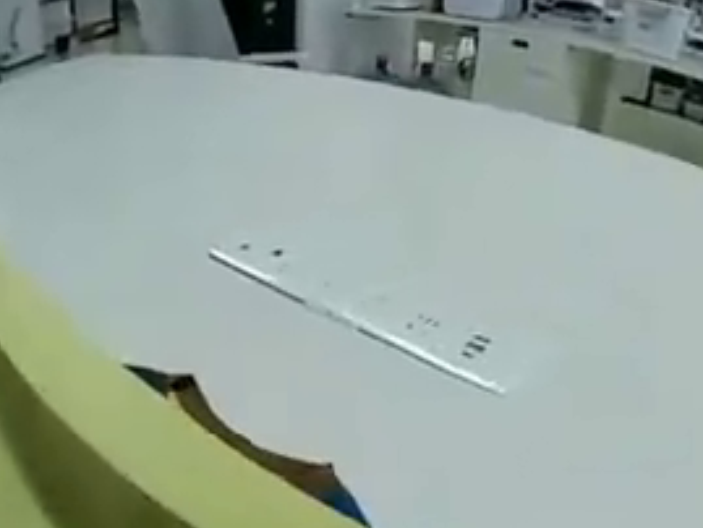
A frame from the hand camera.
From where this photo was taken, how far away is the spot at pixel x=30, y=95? About 126.1 cm
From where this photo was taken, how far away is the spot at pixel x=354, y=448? About 30.2 cm
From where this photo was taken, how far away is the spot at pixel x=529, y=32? About 203.6 cm
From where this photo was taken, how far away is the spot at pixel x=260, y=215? About 56.2 cm
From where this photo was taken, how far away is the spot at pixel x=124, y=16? About 564.9 cm
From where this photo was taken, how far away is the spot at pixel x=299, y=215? About 55.7 cm
